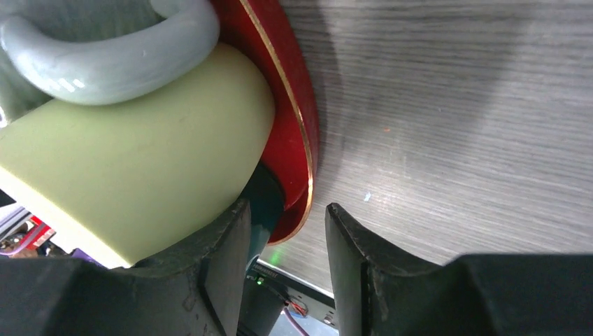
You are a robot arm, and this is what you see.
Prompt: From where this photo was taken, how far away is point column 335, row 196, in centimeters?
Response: 19.8 centimeters.

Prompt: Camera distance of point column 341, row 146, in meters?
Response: 0.163 meters.

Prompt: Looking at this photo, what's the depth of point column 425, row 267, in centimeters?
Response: 7.1 centimeters.

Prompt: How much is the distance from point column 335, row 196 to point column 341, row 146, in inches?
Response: 1.8 inches.

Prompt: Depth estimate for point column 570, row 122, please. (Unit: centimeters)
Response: 10.1 centimeters.

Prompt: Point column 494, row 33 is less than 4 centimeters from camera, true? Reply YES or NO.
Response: NO.

